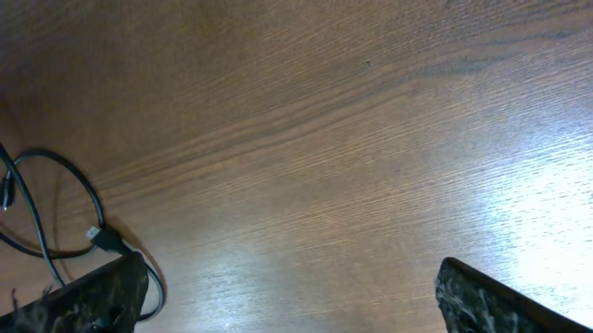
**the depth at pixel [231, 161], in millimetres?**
274 mm

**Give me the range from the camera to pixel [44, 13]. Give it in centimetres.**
26.8 cm

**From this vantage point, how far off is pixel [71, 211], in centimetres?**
34.1 cm

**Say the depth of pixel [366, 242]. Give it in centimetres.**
27.1 cm

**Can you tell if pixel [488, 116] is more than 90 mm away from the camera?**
Yes

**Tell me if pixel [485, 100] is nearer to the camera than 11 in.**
Yes

